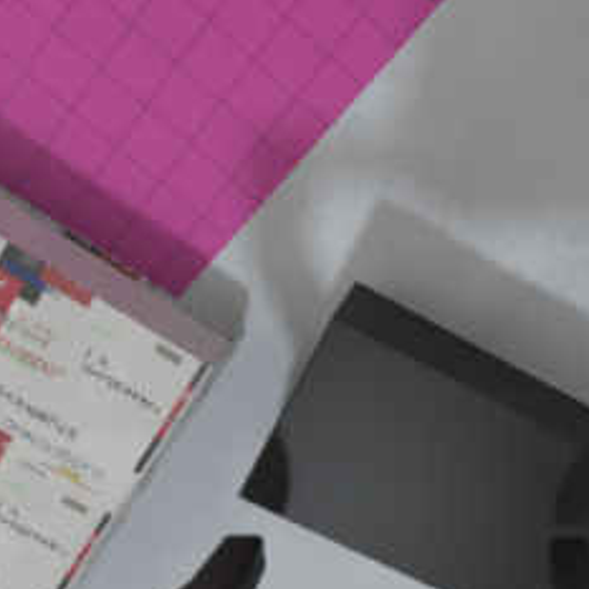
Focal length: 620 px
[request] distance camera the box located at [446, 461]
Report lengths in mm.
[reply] That's 152 millimeters.
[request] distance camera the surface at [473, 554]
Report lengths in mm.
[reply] That's 156 millimeters.
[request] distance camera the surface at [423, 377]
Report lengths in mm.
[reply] That's 148 millimeters.
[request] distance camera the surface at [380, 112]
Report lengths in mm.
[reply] That's 173 millimeters.
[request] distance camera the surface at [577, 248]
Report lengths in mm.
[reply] That's 167 millimeters.
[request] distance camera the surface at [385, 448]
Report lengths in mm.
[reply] That's 155 millimeters.
